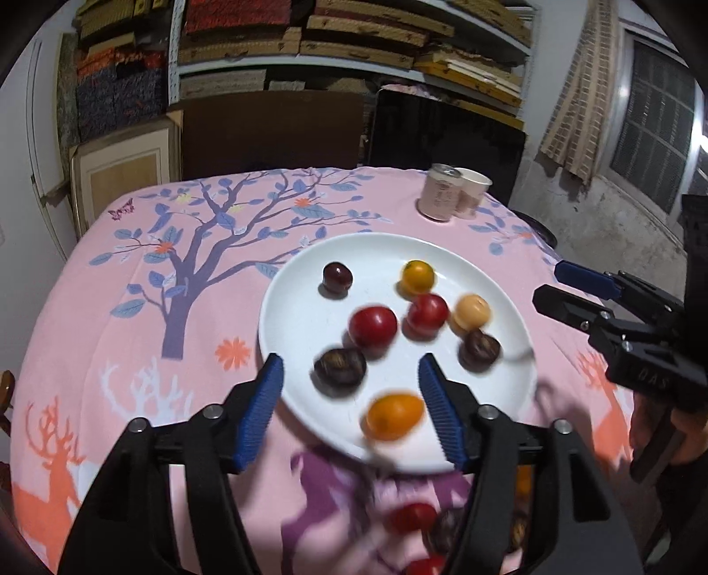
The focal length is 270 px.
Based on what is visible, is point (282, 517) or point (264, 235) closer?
point (282, 517)

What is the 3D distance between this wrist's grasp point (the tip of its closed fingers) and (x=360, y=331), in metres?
0.08

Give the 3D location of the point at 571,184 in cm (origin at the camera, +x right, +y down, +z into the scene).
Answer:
(125.3, -60.6, 107.2)

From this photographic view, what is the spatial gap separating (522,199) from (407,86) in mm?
1019

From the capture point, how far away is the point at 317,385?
0.639 ft

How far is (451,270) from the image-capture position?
309mm

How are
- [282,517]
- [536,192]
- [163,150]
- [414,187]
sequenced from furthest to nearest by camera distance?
[536,192], [163,150], [414,187], [282,517]

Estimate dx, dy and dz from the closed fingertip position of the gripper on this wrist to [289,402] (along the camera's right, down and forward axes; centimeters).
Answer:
(-3.8, 3.5, 2.8)

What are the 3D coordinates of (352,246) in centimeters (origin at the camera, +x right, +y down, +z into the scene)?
(0.2, -5.0, 30.2)

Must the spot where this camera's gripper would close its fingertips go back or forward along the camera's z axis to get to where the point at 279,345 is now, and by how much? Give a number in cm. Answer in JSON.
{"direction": "forward", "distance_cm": 7.1}

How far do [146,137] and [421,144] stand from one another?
1275 millimetres

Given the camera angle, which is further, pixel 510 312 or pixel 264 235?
pixel 264 235

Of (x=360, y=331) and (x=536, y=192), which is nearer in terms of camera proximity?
(x=360, y=331)

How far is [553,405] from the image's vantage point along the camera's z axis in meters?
0.20

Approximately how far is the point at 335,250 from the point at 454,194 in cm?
25.4

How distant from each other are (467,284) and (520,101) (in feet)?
5.37

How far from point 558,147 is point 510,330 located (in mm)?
1490

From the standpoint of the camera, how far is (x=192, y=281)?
266 mm

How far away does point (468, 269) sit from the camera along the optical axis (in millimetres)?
302

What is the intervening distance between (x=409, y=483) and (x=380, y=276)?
212 millimetres

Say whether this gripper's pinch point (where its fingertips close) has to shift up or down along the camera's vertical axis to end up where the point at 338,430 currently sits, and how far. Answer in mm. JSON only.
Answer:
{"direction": "down", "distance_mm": 58}

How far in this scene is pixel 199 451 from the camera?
57mm

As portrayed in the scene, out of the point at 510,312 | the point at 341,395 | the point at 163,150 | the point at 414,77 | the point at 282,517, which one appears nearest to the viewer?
the point at 282,517

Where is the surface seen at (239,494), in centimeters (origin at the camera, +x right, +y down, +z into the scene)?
(-7.5, 13.8, 13.6)

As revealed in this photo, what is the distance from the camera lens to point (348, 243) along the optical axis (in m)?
0.30

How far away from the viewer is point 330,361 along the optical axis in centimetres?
19.3

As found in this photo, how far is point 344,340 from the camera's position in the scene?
237 mm
